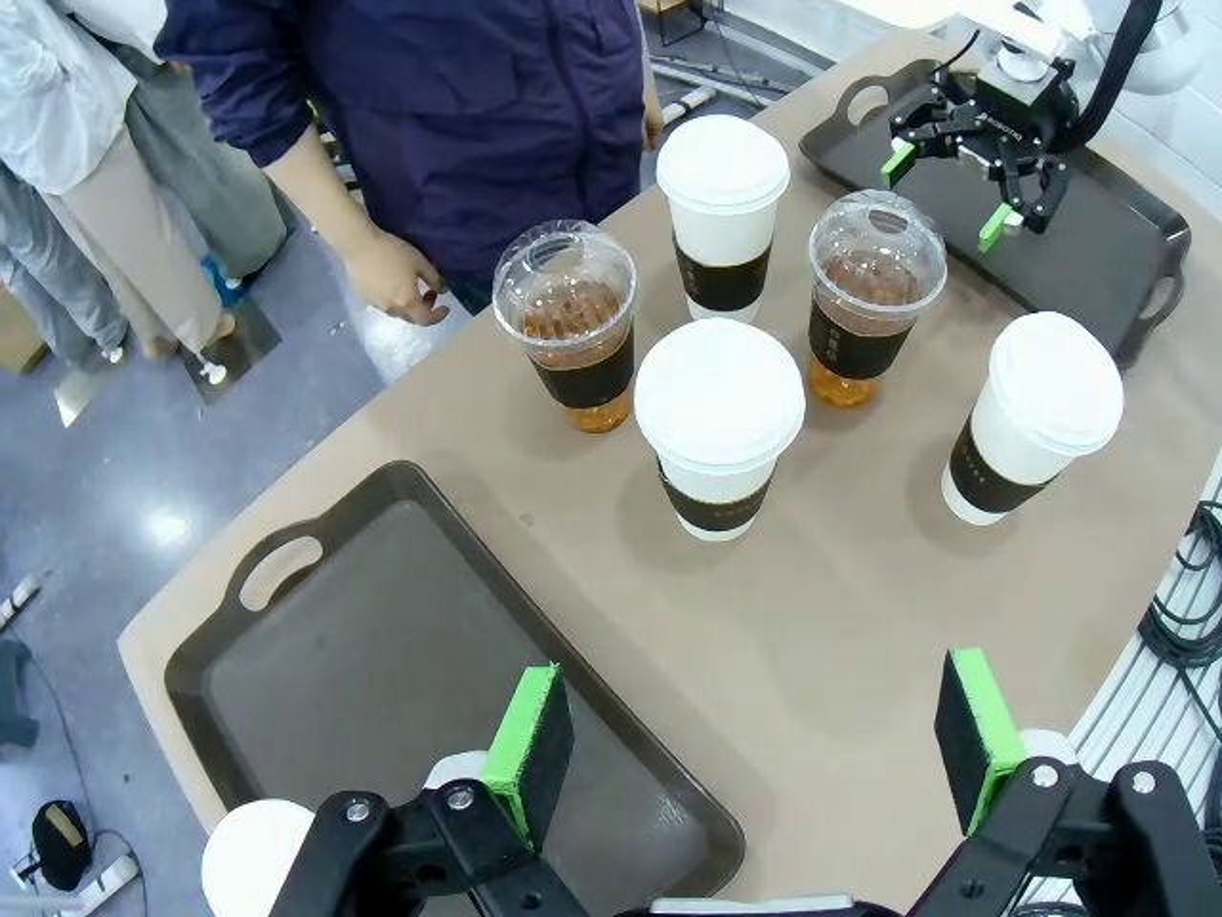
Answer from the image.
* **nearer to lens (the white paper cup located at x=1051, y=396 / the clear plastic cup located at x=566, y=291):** white paper cup
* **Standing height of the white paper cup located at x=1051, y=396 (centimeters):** 16.9
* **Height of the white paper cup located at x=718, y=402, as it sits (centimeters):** 16.9
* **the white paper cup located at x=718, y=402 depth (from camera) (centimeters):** 35.0
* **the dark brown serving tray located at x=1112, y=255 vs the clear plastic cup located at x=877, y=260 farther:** dark brown serving tray
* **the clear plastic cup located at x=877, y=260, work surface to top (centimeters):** 17.1
